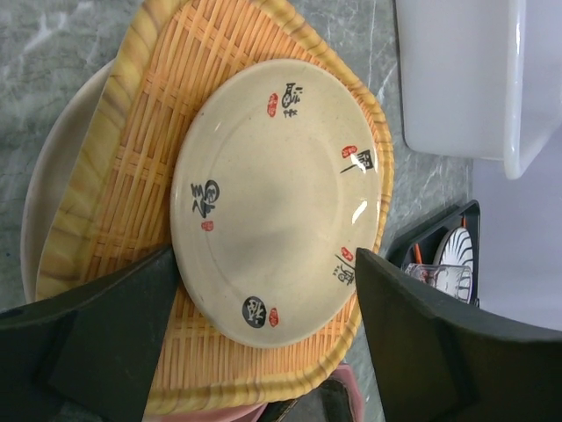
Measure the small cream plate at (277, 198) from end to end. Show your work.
Real size: about 14.6 cm
Edges: (269, 347), (282, 59)
Size in the image = sqrt((282 - 269)^2 + (347 - 59)^2) = 288 px
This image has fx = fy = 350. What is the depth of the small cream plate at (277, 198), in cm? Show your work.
Depth = focal length * real size / size in the image = 350 * 14.6 / 288 = 17.7 cm
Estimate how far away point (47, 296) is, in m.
0.109
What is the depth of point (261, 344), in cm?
17.3
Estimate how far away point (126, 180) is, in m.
0.128
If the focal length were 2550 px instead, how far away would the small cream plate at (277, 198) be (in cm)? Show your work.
Depth = focal length * real size / size in the image = 2550 * 14.6 / 288 = 129.3 cm
